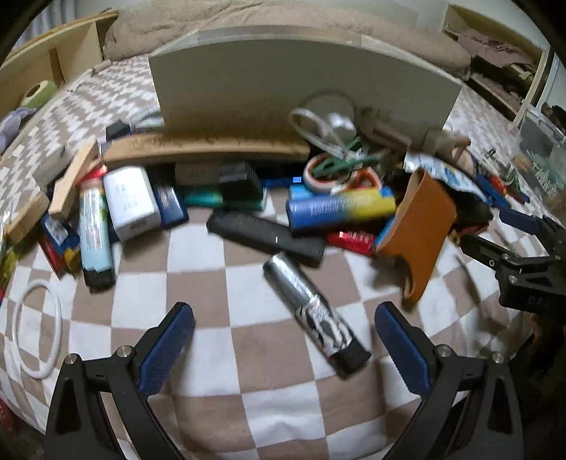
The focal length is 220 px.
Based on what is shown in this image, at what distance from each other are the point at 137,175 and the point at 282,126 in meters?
0.124

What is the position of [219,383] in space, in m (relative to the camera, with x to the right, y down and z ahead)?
(-0.033, 0.079, 0.091)

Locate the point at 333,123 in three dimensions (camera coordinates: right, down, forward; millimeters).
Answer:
(38, -82, 153)

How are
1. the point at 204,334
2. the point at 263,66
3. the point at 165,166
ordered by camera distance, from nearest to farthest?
1. the point at 204,334
2. the point at 263,66
3. the point at 165,166

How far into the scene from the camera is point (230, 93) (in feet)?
0.475

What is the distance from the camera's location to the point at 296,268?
124 millimetres

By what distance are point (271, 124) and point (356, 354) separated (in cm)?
18.0

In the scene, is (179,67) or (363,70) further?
(363,70)

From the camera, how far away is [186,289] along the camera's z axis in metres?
0.121

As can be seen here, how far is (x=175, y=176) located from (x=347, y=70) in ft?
0.533

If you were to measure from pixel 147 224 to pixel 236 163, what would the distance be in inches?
2.98

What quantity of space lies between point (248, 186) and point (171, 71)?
108 millimetres

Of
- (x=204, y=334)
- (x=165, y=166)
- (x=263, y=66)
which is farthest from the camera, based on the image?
(x=165, y=166)

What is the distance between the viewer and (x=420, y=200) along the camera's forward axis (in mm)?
133

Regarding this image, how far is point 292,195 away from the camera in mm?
164

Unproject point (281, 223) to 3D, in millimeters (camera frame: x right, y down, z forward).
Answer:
(-1, -4, 146)

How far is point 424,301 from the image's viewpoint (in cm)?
12.4

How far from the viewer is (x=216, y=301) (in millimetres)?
118

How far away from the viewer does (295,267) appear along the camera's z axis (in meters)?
0.125

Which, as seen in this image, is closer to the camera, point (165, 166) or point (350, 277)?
point (350, 277)

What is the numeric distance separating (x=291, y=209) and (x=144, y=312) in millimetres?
111

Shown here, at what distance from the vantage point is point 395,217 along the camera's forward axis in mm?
137
